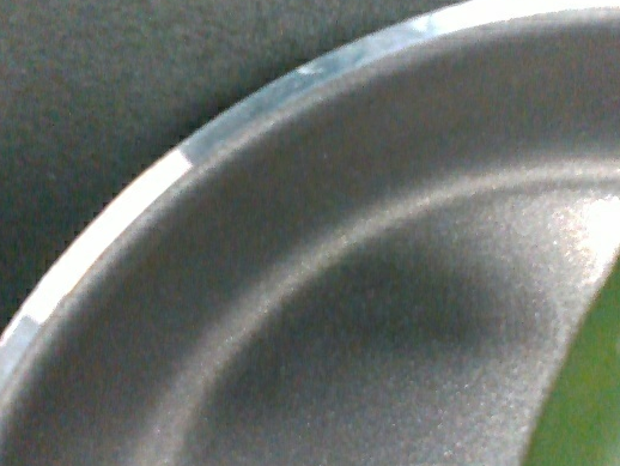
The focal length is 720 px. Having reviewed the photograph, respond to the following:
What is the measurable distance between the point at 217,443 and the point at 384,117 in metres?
0.07

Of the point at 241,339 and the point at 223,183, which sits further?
the point at 241,339

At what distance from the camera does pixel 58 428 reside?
0.412 ft

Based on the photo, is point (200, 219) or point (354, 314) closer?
point (200, 219)

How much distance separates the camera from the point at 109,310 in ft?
0.40

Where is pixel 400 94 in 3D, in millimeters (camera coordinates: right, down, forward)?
(15, -23, 120)

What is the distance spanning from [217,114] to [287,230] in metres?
0.03

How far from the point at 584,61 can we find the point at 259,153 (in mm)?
56

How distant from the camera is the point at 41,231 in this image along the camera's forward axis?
152 millimetres

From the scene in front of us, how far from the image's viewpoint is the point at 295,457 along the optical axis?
14.8 centimetres

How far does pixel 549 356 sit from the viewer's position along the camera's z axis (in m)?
0.15

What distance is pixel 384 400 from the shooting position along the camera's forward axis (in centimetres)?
14.9

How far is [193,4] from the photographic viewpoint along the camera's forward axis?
15.0 cm

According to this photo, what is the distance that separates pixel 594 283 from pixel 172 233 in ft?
0.28

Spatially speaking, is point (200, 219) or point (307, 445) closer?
point (200, 219)

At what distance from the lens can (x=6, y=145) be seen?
15.2cm

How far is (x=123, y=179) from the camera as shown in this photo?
151mm

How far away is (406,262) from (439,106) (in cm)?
3.6

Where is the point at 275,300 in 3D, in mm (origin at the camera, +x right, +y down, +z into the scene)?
(-7, 14, 147)

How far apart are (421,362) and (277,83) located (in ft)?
0.22

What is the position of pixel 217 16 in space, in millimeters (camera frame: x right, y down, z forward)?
(-19, -45, 150)
